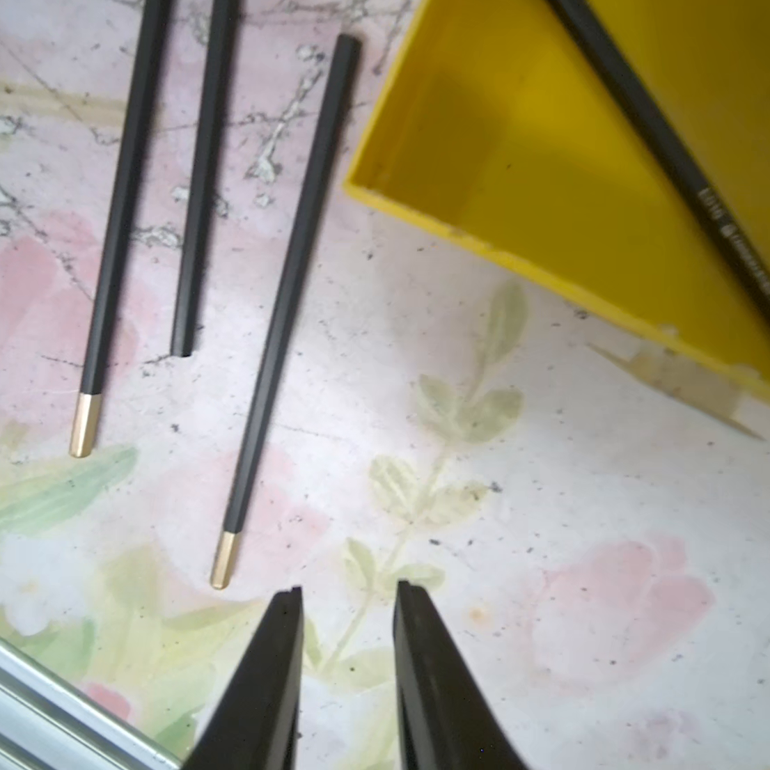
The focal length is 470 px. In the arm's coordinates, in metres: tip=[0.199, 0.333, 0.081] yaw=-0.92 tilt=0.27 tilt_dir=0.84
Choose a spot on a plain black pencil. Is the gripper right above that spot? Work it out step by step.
Plain black pencil: pixel (222, 45)
Going straight down, the gripper lands at: (357, 460)
Offset right in the picture ≈ -0.039 m
Offset up in the picture ≈ 0.120 m
Picture right, in the arm's axes = (cos(yaw), sin(yaw)) = (cos(-0.92), sin(-0.92)) = (0.606, -0.796)
Picture up, in the arm's axes = (-sin(yaw), cos(yaw)) = (0.796, 0.606)
Move = offset right × picture right + offset up × picture up = -0.039 × (0.606, -0.796) + 0.120 × (0.796, 0.606) = (0.072, 0.104) m
New position = tip + move = (0.199, 0.333) + (0.072, 0.104) = (0.271, 0.437) m
Distance to move = √(0.072² + 0.104²) = 0.126 m
Lined up (within 0.02 m)? 0.126 ≥ 0.02, so no
